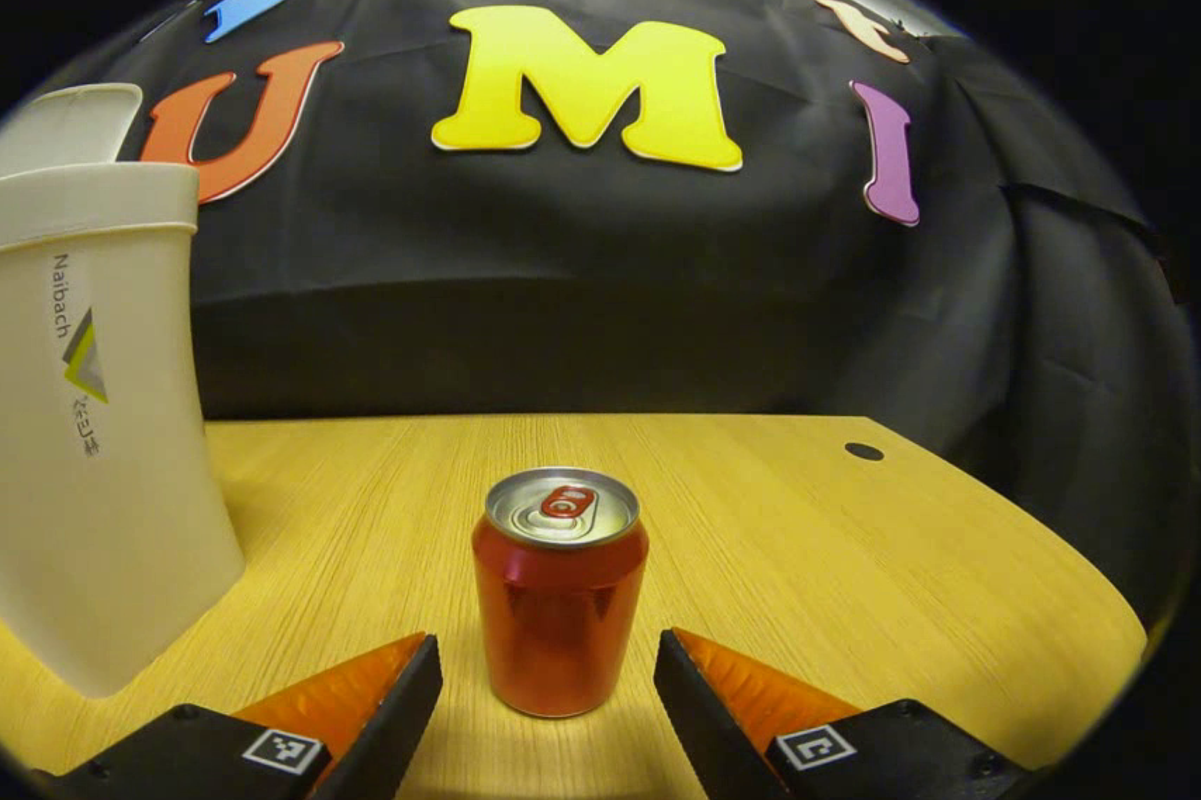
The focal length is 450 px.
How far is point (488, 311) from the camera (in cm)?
46.1
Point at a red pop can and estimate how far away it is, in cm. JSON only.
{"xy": [560, 596], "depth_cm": 13.7}
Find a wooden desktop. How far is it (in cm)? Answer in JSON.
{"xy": [785, 563], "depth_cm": 28.9}
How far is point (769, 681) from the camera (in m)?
0.102
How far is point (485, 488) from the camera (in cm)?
38.1
